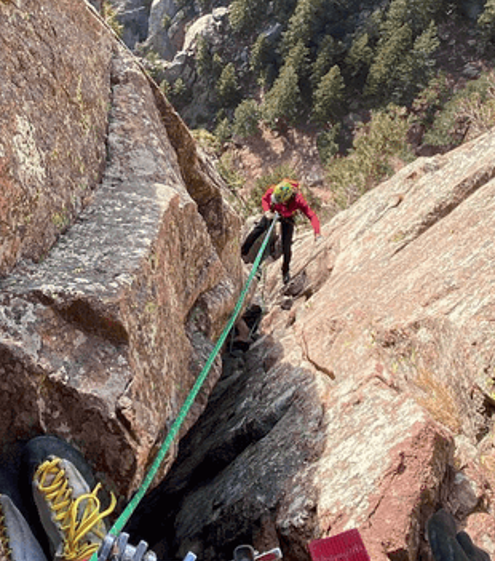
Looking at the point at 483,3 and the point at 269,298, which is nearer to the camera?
the point at 269,298

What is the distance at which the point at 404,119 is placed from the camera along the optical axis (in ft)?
189

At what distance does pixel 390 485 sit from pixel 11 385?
2.81 m

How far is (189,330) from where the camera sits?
6.57m

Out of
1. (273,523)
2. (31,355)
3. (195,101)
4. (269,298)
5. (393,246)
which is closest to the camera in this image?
(31,355)

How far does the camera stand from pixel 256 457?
20.3 ft

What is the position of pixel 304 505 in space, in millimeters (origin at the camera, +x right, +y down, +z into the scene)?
(446, 1766, 4962)

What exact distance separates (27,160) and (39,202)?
1.10 feet

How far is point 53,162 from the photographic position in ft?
16.5

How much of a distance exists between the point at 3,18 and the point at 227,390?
5662mm

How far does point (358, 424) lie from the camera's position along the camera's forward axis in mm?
5628

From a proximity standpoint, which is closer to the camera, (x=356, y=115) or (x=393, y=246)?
(x=393, y=246)

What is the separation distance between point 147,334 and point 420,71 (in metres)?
60.6

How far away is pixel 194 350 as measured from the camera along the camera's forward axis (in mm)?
6441

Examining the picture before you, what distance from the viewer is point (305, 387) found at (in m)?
7.15

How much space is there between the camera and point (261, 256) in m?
10.5

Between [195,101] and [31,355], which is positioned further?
[195,101]

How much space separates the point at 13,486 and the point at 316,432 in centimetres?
293

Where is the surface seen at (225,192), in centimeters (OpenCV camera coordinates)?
(-34, -139, 926)

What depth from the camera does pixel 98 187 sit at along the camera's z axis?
5.75 meters

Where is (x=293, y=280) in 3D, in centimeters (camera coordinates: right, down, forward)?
(92, -4, 1235)

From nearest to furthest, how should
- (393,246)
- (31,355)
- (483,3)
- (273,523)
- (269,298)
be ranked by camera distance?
1. (31,355)
2. (273,523)
3. (393,246)
4. (269,298)
5. (483,3)

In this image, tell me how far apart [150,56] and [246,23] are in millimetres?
43746
